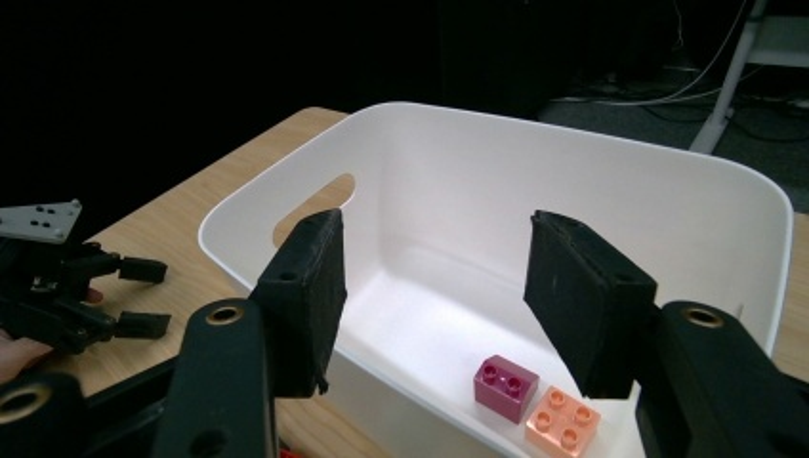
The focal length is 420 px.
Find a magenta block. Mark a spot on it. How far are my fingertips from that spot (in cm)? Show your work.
Where the fingertips would meet: at (436, 252), depth ≈ 11.2 cm
Magenta block: at (506, 384), depth ≈ 24.8 cm
Forward = object depth - fingertip depth = 24.8 - 11.2 = 13.6 cm
Right of the fingertips ≈ 5.3 cm
Down from the fingertips ≈ 8.7 cm
Total distance = √(forward² + right² + down²) = √(13.6² + 5.3² + 8.7²) = 17.0 cm
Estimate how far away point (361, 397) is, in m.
0.196
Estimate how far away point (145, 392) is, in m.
0.066
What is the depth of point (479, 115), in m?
0.277
